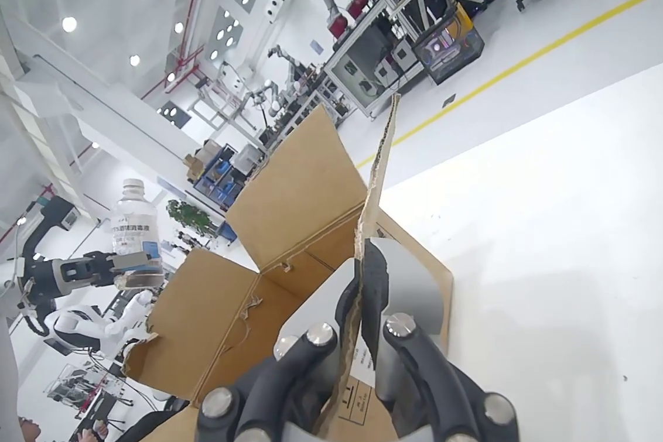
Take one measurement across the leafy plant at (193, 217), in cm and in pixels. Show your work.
Real size ≈ 116.7 cm
Opposite edges: (167, 204), (216, 230)
Size in pixels = √((216 − 167)² + (230 − 204)²) = 55 px
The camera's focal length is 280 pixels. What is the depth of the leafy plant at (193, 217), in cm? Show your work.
Distance = focal length × real size / size in pixels = 280 × 116.7 / 55 = 594.1 cm
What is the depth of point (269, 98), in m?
5.057
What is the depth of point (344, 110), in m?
5.087
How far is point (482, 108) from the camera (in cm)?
178.7
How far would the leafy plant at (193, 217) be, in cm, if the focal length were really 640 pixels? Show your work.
Distance = focal length × real size / size in pixels = 640 × 116.7 / 55 = 1358.0 cm
